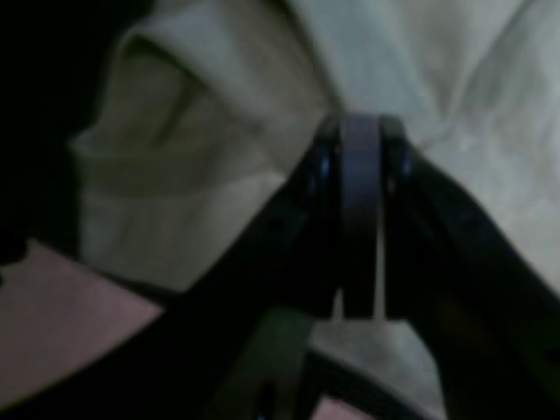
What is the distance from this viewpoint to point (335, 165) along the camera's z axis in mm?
96

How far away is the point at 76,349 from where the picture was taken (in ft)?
3.736

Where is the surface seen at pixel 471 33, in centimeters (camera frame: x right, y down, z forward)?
(7.3, -6.8, 16.7)

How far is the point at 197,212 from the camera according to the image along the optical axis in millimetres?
213

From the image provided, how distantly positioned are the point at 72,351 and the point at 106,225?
3.401 ft

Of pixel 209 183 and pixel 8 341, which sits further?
pixel 8 341

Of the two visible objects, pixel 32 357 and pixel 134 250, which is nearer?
pixel 134 250

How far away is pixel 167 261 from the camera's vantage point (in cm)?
22.0

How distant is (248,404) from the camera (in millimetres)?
65

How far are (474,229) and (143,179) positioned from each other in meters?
0.167

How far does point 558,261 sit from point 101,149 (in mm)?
198

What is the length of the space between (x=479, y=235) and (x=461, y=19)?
128 mm

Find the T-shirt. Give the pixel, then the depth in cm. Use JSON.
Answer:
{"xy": [549, 73], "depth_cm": 16.4}

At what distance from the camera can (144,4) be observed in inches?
8.61

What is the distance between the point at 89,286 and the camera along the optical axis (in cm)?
110.6

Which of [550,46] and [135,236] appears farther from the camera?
[135,236]

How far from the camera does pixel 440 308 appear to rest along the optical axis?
76mm

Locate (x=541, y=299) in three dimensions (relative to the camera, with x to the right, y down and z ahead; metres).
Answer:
(0.035, 0.012, 0.059)
